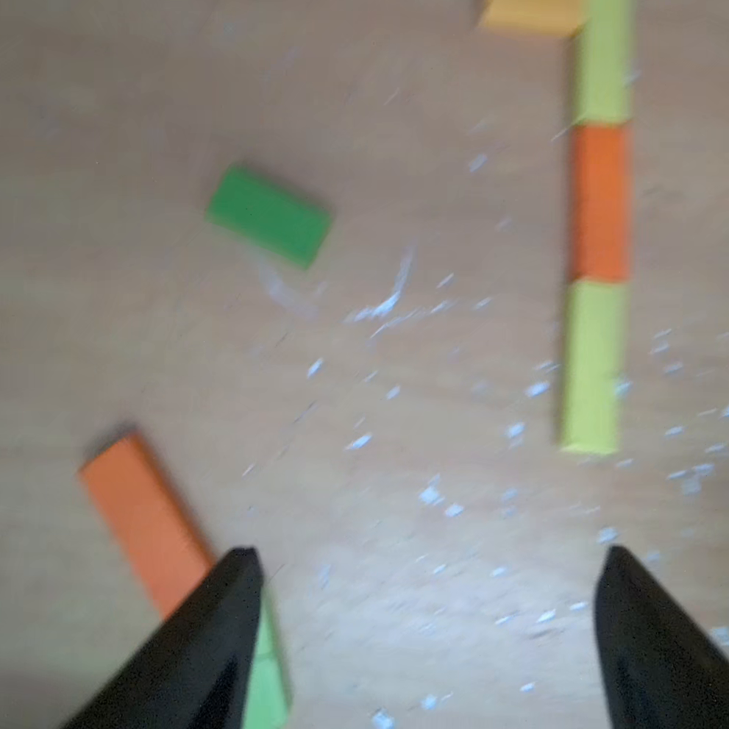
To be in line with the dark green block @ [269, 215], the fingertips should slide 8 centimeters left.
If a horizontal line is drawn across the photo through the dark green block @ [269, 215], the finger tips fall below it.
